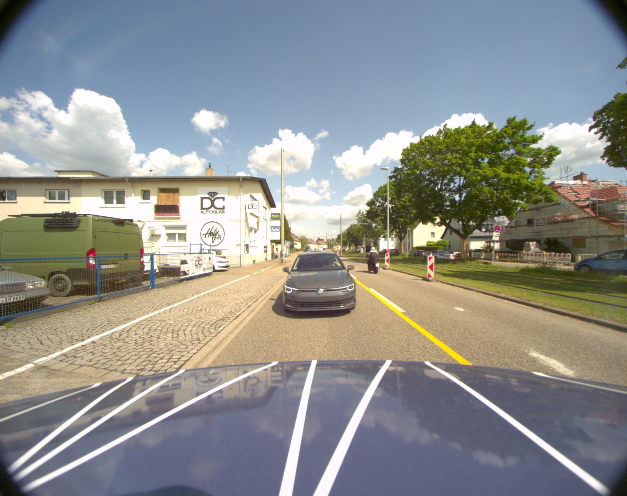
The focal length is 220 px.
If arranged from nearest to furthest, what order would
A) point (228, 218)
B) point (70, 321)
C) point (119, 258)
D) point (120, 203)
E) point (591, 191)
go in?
point (70, 321), point (119, 258), point (228, 218), point (120, 203), point (591, 191)

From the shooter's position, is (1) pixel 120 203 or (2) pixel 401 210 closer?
(1) pixel 120 203

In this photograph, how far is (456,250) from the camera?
45471 mm

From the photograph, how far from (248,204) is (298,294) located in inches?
588

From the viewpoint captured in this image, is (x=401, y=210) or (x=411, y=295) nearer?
(x=411, y=295)

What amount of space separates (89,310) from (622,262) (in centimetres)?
2213

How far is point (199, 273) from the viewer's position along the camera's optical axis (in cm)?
1117

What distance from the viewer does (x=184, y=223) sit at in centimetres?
1790

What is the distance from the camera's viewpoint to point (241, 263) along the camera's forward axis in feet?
58.4

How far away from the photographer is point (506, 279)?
38.2 ft

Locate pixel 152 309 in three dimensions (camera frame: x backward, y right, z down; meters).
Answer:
(-5.93, -4.37, 1.58)

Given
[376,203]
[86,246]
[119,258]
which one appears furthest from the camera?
[376,203]

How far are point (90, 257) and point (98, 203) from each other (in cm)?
1603

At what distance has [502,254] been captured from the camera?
88.8 ft

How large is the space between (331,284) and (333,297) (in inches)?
17.2

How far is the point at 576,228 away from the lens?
2462 cm

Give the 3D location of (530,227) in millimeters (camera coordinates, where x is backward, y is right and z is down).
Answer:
(-29852, 29275, -3067)

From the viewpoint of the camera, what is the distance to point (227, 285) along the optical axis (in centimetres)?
981

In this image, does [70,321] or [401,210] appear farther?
[401,210]

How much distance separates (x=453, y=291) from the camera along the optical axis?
8.34 meters

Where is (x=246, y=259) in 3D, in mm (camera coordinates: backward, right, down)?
(-18138, -5646, 761)

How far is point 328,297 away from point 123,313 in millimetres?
5268

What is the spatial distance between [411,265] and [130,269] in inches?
834
